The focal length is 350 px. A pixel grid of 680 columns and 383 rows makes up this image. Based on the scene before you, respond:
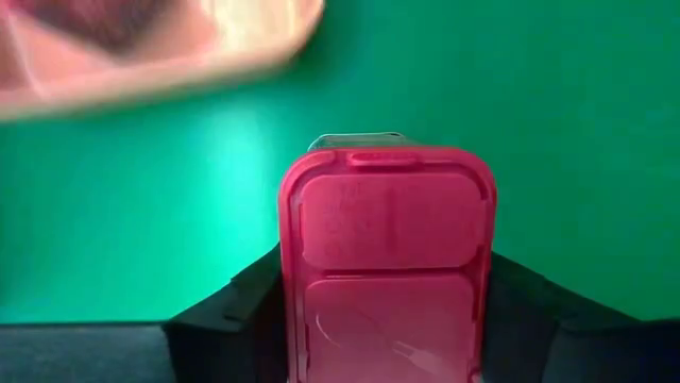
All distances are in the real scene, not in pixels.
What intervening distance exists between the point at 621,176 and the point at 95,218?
372 mm

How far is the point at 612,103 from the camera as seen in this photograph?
0.799ft

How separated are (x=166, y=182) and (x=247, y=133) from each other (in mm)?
63

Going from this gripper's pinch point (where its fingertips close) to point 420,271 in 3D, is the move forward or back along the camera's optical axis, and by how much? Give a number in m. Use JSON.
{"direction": "back", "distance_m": 0.034}

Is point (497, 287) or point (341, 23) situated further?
point (341, 23)

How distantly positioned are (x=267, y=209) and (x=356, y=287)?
0.17 m

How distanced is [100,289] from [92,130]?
0.11 metres

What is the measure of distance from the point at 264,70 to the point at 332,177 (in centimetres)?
17.9

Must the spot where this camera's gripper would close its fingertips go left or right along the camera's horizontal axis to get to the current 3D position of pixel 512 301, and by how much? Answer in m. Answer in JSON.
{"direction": "right", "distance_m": 0.025}

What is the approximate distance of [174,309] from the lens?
0.24 meters

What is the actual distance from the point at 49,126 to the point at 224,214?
0.12 meters

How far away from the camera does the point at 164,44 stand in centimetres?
21.2

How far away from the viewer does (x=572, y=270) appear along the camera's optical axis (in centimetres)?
25.7

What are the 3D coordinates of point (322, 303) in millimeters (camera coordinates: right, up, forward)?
(-5, -24, 76)

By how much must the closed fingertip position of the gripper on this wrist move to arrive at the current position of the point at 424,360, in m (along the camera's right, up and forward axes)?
(0.009, -0.020, -0.029)

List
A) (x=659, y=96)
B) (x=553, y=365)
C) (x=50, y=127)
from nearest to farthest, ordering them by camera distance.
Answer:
(x=553, y=365) → (x=50, y=127) → (x=659, y=96)

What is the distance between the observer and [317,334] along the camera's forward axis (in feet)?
0.25

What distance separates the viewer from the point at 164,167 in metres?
0.23

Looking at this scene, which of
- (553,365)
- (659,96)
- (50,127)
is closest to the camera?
(553,365)

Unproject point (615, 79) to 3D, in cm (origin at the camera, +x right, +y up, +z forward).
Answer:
(19.4, 8.3, 24.2)

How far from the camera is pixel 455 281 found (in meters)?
0.08

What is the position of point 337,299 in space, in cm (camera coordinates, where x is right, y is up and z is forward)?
(-0.1, -2.3, 7.6)

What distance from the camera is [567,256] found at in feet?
0.84

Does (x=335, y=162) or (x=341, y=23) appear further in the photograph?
(x=341, y=23)

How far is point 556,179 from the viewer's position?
0.810 ft

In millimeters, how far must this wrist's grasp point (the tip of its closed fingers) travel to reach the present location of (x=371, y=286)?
34
